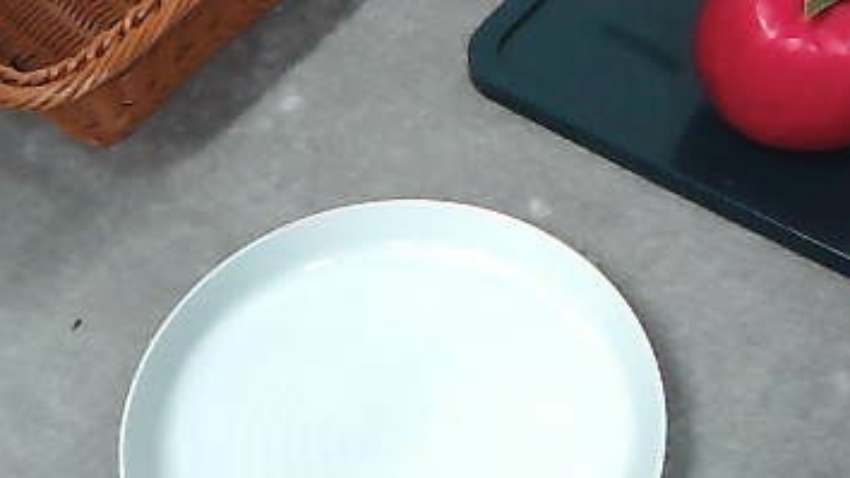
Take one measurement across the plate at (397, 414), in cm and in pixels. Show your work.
True size ≈ 18.4 cm
Edge pixels: (121, 441), (663, 441)
Apparent size = 663 - 121 = 542 px
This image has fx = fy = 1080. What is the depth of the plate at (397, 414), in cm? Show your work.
Depth = focal length × true size / apparent size = 1080 × 18.4 / 542 = 36.7 cm
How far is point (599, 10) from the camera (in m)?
0.46
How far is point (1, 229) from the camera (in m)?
0.47
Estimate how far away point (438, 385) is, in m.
0.39
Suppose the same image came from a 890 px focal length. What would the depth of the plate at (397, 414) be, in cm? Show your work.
Depth = focal length × true size / apparent size = 890 × 18.4 / 542 = 30.2 cm
